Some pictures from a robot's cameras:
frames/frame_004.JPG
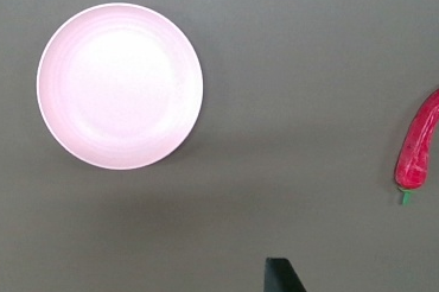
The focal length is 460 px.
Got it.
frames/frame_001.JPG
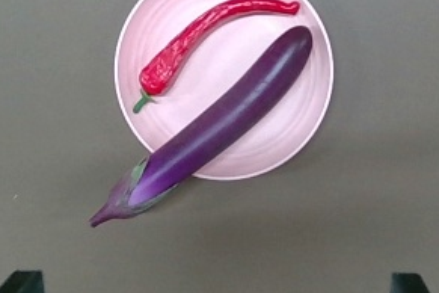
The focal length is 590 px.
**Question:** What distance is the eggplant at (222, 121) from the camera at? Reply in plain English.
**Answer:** About 48.8 cm.

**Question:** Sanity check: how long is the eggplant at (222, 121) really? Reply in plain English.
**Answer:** About 23.0 cm, I think.

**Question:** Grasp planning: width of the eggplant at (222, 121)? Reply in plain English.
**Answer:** roughly 3.5 cm

